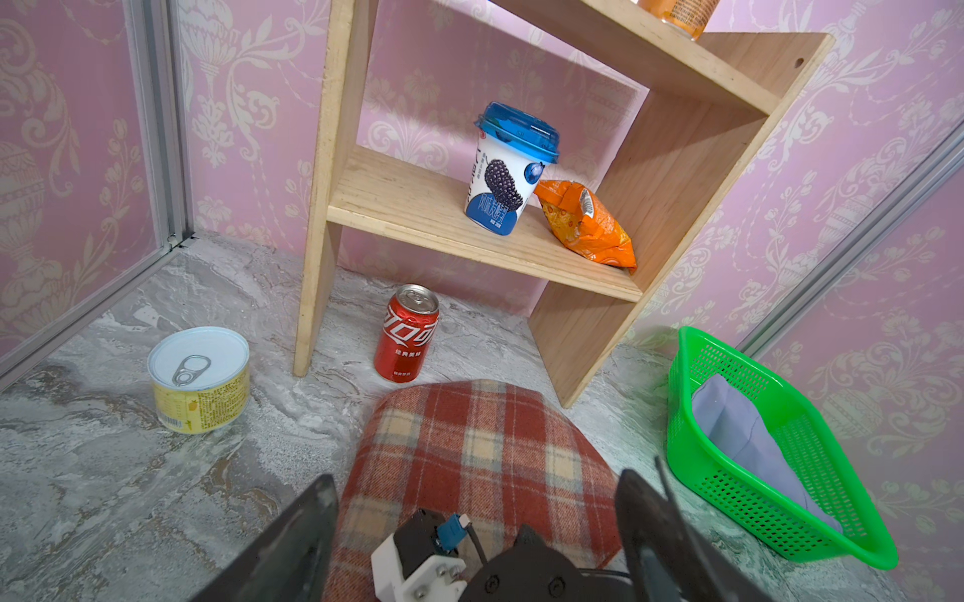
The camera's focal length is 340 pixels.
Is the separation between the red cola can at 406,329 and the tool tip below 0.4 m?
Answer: Yes.
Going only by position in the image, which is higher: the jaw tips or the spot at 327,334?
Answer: The spot at 327,334.
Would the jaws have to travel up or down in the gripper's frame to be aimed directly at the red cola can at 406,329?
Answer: Down.
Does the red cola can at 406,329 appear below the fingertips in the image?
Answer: No.
